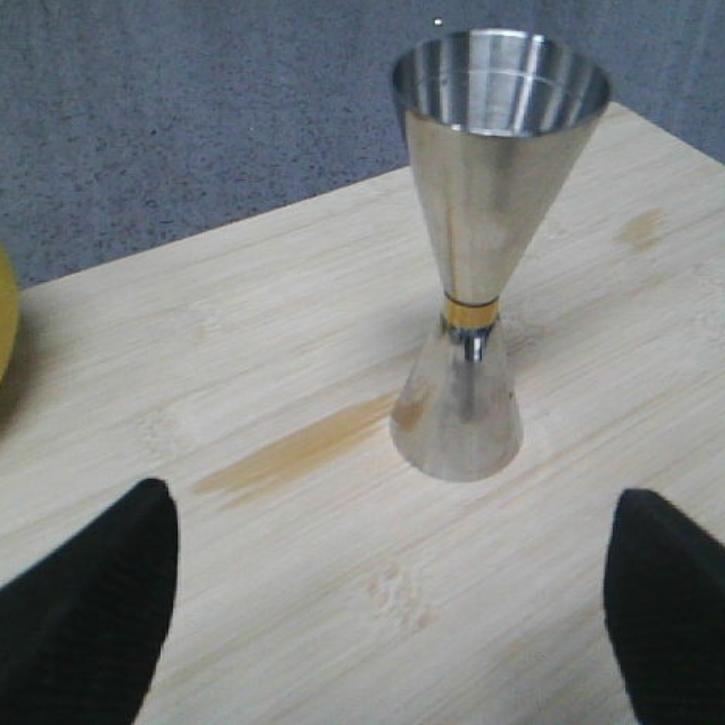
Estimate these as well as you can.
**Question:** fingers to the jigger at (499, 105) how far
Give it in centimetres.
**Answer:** 10.5 cm

